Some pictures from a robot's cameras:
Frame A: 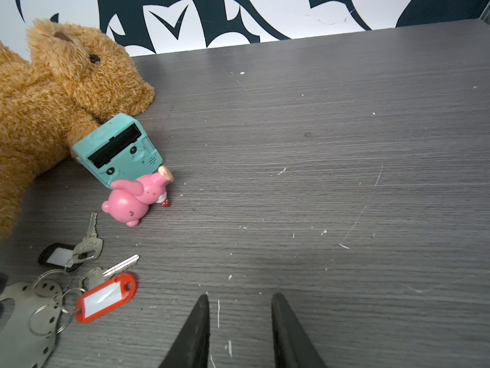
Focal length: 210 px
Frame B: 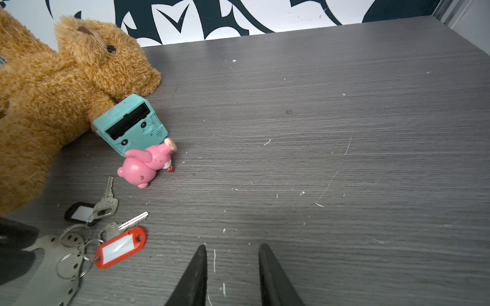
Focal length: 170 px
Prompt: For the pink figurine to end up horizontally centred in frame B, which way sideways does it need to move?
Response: right

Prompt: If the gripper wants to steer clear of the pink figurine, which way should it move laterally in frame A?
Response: right

